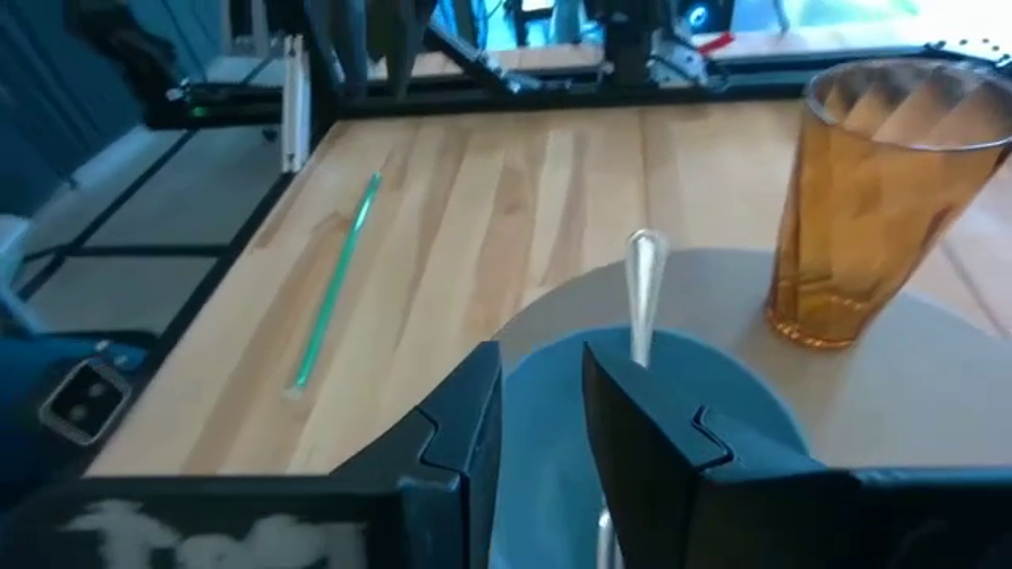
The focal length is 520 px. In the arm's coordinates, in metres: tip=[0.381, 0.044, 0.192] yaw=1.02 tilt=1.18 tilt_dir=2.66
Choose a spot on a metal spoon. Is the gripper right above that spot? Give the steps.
Metal spoon: at (641, 305)
Going straight down, the gripper lands: below the image
Gap right in the image ≈ 0.043 m
Gap up in the image ≈ 0.121 m
Image right, in the arm's axes = (cos(yaw), sin(yaw)) = (cos(1.02), sin(1.02)) = (0.523, 0.852)
Image up, in the arm's axes = (-sin(yaw), cos(yaw)) = (-0.852, 0.523)
Move = gap right × image right + gap up × image up = 0.043 × (0.523, 0.852) + 0.121 × (-0.852, 0.523) = (-0.081, 0.100) m
Goal = tip + move = (0.381, 0.044) + (-0.081, 0.100) = (0.300, 0.144) m
Length of the move = √((-0.081)² + 0.100²) = 0.129 m
Lined up (within 0.02 m)? 0.129 ≥ 0.02, so no
